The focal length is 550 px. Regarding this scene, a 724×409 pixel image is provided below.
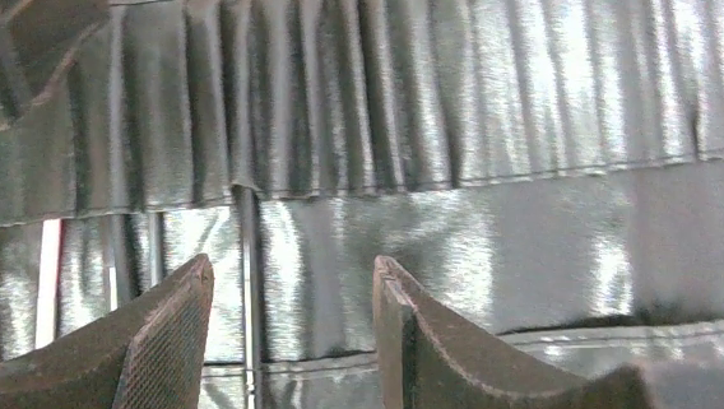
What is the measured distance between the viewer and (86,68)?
8.22 inches

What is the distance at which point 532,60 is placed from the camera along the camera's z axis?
21.7cm

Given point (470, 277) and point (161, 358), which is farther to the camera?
point (470, 277)

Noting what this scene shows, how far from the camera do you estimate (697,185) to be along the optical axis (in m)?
0.218

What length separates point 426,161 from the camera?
0.213 metres

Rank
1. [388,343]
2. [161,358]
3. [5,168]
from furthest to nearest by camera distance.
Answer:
[5,168] > [388,343] > [161,358]

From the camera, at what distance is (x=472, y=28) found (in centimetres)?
21.5

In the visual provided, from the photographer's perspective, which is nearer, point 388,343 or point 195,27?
point 388,343

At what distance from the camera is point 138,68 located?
0.211 metres

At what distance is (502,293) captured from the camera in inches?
8.36

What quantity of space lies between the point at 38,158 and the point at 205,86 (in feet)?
0.238

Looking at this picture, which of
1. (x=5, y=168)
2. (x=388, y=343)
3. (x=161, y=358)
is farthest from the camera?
(x=5, y=168)

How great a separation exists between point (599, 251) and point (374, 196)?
0.289 feet

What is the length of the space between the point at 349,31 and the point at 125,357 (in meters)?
0.166

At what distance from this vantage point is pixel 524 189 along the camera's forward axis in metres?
0.215

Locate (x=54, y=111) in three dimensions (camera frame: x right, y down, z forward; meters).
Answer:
(-0.122, -0.037, 0.207)

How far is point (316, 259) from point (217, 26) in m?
0.100

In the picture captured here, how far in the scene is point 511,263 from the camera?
8.39 inches

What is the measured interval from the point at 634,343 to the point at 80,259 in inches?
8.42

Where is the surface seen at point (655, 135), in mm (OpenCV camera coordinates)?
(112, -26, 218)

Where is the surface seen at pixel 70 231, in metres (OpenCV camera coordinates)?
(-0.115, 0.011, 0.206)

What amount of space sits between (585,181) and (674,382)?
0.194 metres
